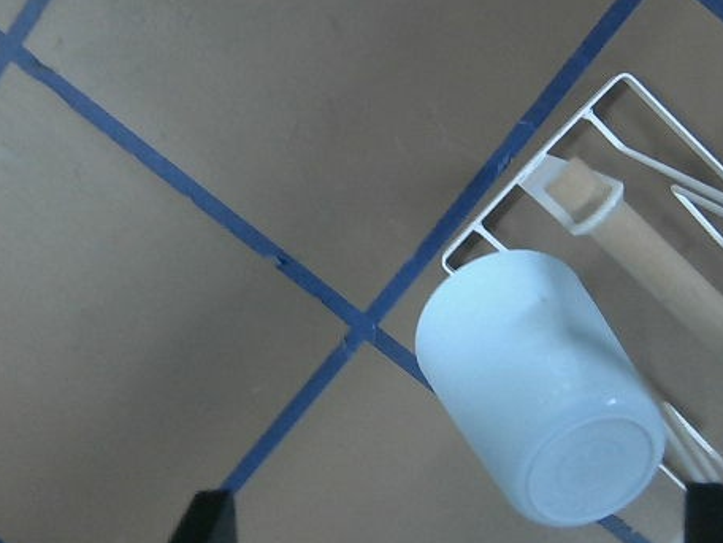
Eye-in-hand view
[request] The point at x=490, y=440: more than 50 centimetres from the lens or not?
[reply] no
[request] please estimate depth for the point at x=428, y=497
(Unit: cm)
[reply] around 41.2 centimetres
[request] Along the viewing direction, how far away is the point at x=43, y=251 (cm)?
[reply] around 41.0 centimetres
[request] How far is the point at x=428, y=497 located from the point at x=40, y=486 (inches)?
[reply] around 8.7 inches
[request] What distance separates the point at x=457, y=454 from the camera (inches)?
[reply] around 16.0 inches
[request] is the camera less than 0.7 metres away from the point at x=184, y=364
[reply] yes
